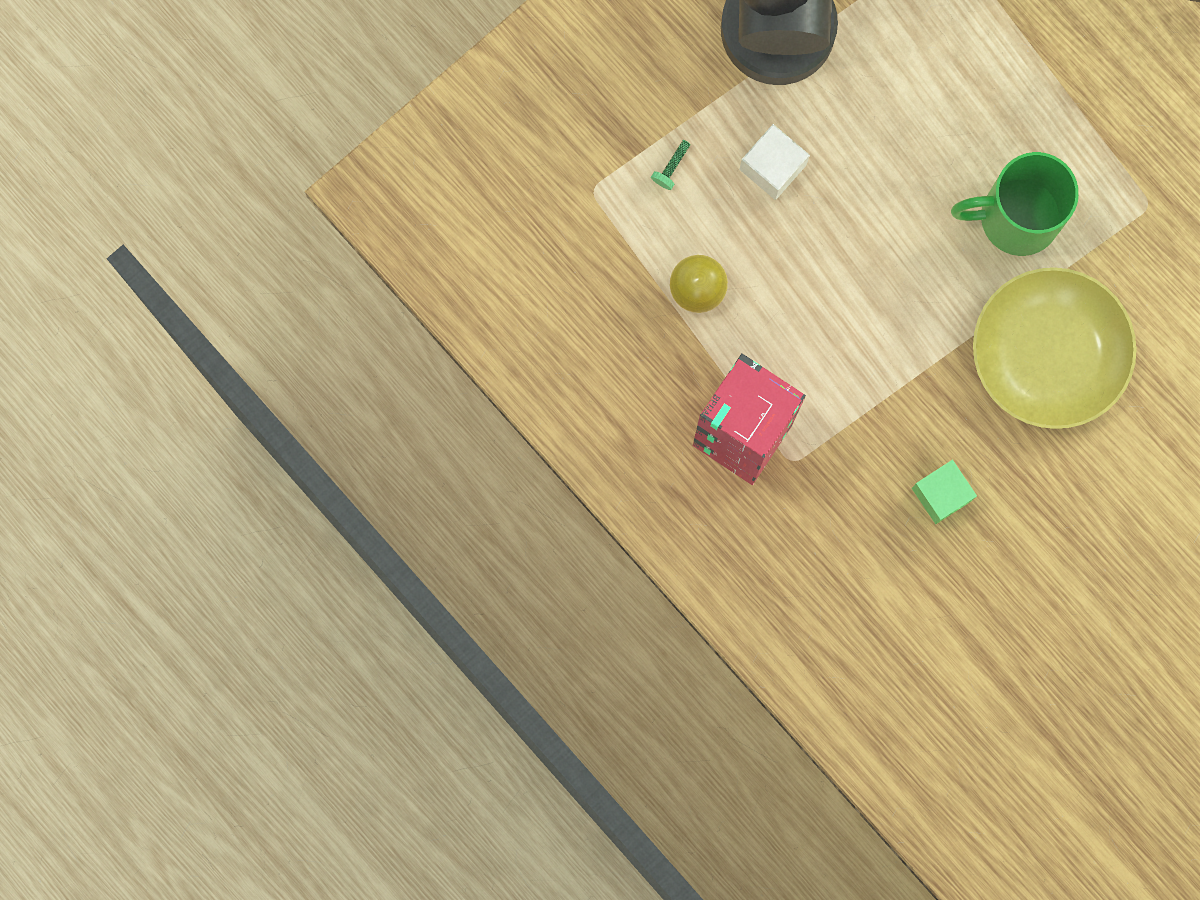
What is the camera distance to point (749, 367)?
2.69 metres

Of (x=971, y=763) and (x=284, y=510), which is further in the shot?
(x=284, y=510)

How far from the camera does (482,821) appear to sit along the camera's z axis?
11.637 ft

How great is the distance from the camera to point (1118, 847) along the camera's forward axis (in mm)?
2839

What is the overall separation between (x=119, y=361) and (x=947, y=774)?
127.6 centimetres

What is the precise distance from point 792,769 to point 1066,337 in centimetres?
85.2

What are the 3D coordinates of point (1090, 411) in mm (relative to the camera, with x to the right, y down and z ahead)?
(477, -37, 2873)

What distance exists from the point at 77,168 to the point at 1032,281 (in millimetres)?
1326

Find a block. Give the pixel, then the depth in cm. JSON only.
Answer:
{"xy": [944, 492], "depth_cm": 284.2}

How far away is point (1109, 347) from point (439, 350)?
3.311 feet

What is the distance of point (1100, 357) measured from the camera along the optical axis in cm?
289.6

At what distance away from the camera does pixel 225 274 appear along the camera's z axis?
3.64 m

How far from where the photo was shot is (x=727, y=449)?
2771mm

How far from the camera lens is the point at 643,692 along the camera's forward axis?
356.8 centimetres

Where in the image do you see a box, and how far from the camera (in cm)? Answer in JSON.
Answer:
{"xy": [747, 419], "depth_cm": 268.6}

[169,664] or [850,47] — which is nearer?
[850,47]

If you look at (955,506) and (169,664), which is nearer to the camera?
(955,506)

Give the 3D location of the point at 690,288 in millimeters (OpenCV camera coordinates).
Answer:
(87, -156, 2856)

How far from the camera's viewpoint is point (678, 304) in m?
2.88
